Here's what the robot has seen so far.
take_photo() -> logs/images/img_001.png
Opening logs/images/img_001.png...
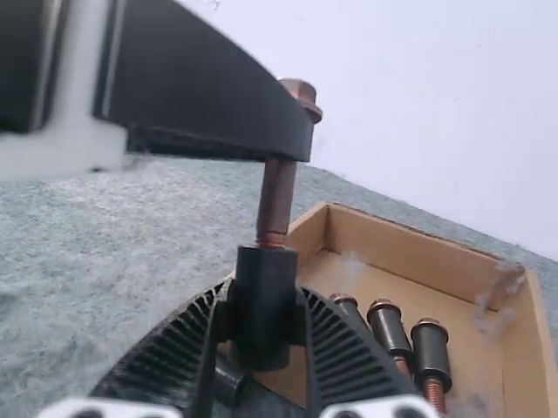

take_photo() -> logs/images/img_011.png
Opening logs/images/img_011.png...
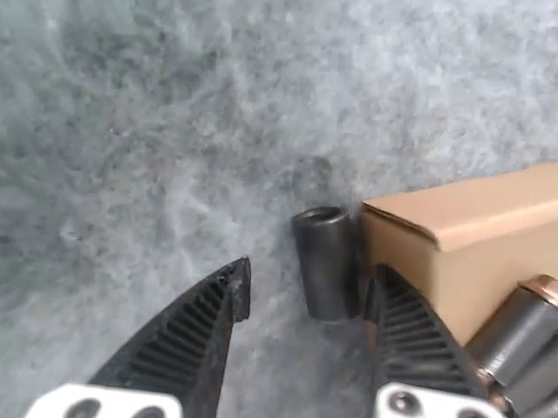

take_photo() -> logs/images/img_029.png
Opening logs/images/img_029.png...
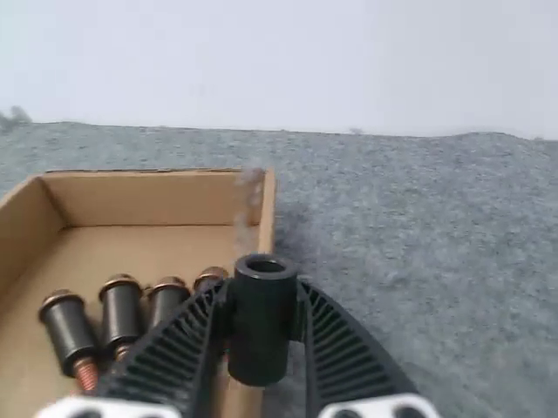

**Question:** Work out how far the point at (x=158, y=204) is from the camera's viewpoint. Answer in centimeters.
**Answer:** approx. 28.4 cm

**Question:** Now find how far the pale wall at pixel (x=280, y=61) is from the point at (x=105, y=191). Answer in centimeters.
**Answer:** approx. 21.6 cm

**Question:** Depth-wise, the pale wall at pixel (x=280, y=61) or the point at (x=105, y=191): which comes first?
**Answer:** the point at (x=105, y=191)

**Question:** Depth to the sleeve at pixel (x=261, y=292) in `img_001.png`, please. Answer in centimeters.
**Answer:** approx. 11.6 cm

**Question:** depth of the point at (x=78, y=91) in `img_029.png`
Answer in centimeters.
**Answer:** approx. 44.2 cm

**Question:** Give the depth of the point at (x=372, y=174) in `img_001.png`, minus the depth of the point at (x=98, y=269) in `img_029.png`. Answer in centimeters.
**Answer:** 25.2 cm

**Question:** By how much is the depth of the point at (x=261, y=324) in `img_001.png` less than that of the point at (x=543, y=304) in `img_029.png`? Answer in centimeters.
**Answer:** 12.2 cm

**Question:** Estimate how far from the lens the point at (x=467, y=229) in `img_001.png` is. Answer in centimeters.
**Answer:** approx. 45.9 cm

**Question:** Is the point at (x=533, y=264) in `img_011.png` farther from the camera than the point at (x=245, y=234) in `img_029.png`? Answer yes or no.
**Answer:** no

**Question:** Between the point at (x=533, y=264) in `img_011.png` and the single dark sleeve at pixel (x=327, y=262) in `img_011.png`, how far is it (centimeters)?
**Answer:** approx. 8.8 cm

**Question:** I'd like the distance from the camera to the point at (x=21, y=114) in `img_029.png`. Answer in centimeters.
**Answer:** approx. 47.3 cm

